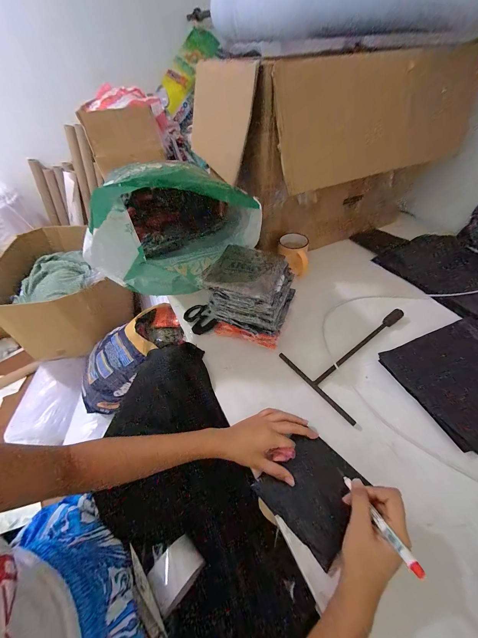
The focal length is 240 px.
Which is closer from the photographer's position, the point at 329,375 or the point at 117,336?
the point at 329,375

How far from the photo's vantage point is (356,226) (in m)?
0.76

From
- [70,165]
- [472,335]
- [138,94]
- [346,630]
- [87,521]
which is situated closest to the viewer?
[346,630]

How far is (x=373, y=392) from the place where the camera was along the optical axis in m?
0.44

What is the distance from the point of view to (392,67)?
461mm

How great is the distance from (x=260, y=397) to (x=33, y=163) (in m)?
2.11

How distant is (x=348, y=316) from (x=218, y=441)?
0.41m

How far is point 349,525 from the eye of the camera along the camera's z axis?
0.937 feet

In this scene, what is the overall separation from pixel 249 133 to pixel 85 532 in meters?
0.76

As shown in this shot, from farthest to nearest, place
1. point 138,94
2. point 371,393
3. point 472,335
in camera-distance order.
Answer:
point 138,94 > point 472,335 > point 371,393

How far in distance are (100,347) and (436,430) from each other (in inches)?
42.89

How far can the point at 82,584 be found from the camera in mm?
290

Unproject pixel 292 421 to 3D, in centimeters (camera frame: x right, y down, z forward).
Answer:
(8.8, 16.9, 38.9)

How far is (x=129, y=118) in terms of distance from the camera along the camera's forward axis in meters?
0.91

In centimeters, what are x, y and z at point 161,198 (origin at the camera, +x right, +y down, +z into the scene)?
(-21.8, -33.9, 66.2)

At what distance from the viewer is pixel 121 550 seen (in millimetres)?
330

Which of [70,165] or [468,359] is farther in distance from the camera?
[70,165]

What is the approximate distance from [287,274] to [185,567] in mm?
497

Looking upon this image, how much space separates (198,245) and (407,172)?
0.60m

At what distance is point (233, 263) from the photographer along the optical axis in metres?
0.45

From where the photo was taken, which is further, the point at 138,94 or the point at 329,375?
the point at 138,94

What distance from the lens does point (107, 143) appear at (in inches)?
39.12

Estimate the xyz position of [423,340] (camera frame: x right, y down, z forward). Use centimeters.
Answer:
(39.3, 4.6, 50.2)
